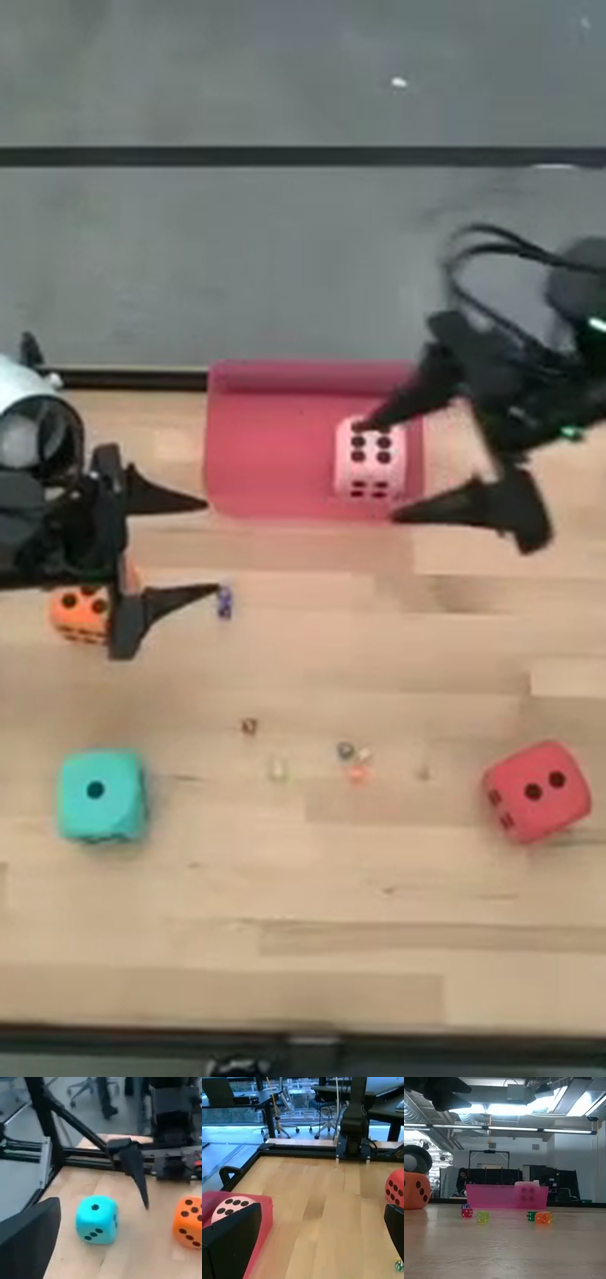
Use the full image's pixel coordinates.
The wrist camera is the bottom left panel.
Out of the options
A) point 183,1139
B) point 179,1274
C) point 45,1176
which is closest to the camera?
point 183,1139

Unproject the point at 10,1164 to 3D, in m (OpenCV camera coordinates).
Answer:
(-0.788, -0.122, 2.305)

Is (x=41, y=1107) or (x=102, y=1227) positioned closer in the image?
(x=102, y=1227)

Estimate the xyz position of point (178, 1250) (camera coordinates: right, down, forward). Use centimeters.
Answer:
(16.6, 15.4, 52.5)

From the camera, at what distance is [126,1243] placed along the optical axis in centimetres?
56.2

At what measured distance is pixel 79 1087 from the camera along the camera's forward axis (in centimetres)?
318.2

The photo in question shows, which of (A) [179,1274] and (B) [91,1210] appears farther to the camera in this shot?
(B) [91,1210]

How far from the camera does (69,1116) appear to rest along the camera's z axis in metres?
0.68

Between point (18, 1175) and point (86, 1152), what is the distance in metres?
1.50

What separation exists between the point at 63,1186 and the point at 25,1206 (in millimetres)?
113

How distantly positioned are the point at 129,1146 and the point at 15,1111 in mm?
3047

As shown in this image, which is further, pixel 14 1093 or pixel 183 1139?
pixel 14 1093

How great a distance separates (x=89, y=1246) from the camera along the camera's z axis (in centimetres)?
57.5

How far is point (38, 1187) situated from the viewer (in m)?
0.75

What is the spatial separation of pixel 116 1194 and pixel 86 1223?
174 mm

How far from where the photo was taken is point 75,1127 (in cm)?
68.7

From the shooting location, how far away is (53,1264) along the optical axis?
0.56 m

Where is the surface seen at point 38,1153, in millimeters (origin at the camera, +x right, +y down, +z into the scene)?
(-204, -82, 861)

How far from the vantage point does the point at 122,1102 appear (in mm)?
2779

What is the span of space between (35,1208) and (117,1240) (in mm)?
499

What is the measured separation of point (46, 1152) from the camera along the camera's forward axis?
750 mm

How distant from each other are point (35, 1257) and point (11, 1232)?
0.02m

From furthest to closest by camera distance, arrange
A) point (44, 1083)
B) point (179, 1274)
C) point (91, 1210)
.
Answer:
point (44, 1083) > point (91, 1210) > point (179, 1274)
